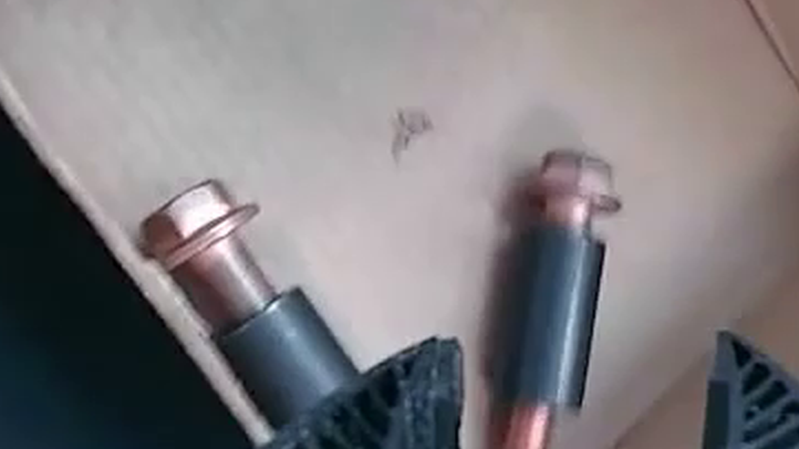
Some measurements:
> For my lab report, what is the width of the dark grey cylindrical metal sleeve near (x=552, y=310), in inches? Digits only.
0.7
